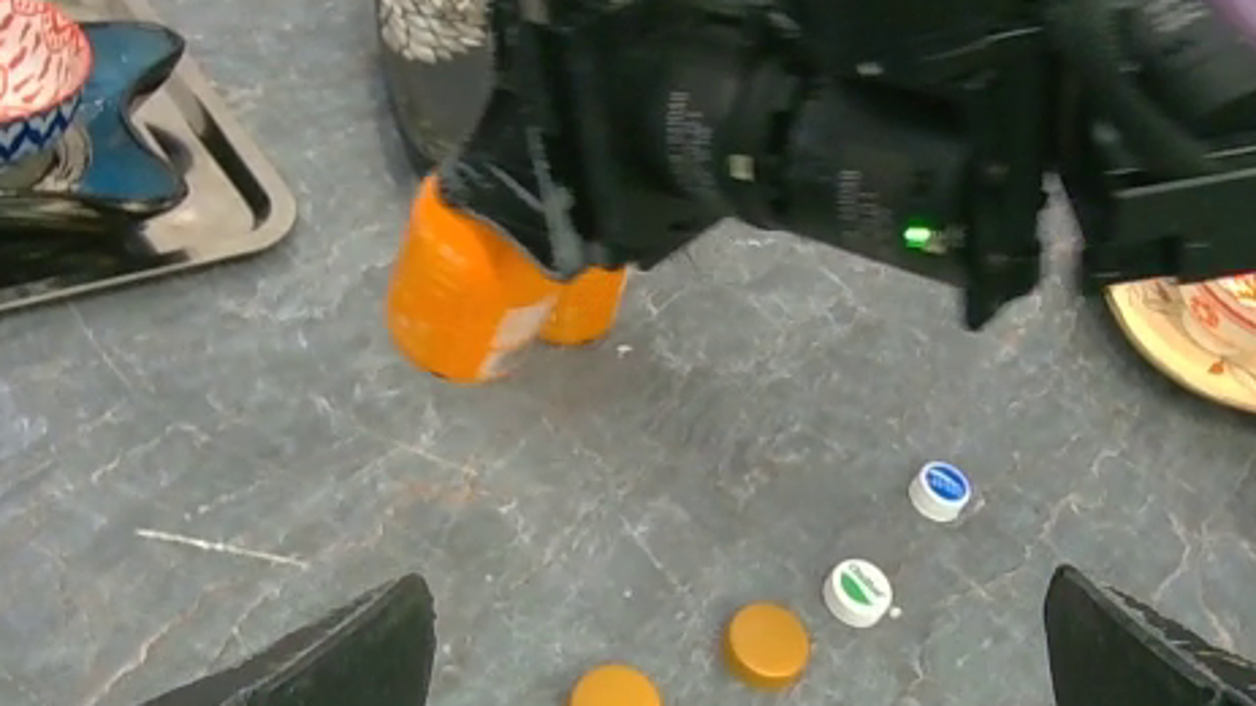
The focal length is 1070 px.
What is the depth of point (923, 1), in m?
0.22
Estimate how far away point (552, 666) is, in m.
0.45
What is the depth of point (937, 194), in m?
0.25
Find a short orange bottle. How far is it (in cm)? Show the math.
Location: (467, 302)
Endpoints: (402, 253), (520, 349)
Apparent size = sqrt((520 - 402)**2 + (349 - 253)**2) = 152 px
Physical size ~ 6.0 cm
Distance = focal length * physical size / apparent size = 1070 * 6.0 / 152 = 42.2 cm
